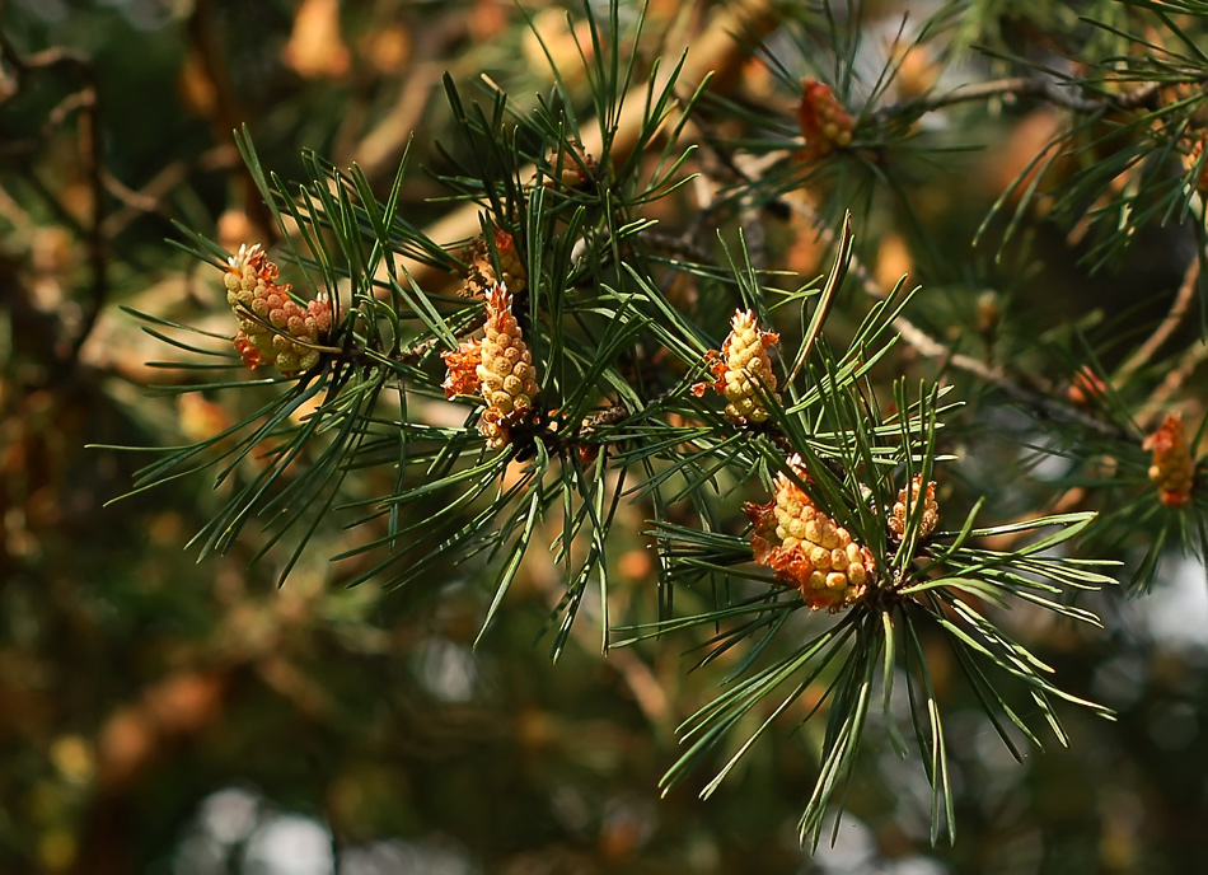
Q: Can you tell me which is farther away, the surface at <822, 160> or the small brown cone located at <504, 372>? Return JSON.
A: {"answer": "surface at <822, 160>"}
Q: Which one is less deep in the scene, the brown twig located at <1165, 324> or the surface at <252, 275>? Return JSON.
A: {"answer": "surface at <252, 275>"}
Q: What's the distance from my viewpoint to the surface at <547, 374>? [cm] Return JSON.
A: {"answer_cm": 30.0}
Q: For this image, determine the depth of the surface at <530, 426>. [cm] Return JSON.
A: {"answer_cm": 30.4}
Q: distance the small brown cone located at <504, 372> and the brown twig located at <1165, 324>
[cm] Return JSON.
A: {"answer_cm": 22.3}
